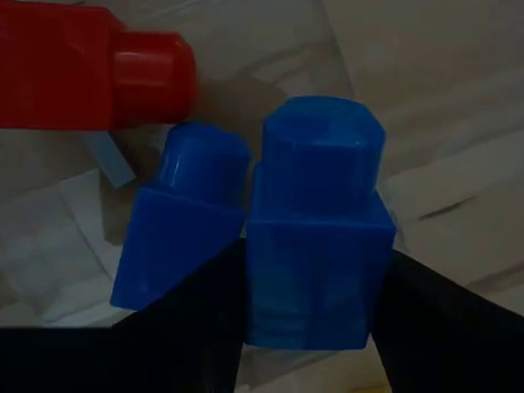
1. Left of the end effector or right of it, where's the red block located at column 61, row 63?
left
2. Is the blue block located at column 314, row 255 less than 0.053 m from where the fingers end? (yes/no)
yes
